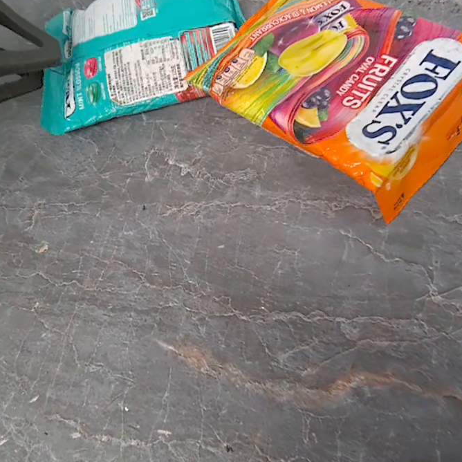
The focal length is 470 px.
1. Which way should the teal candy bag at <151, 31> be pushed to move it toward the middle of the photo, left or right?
Right.
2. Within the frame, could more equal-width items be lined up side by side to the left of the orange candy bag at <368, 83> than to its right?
Yes.
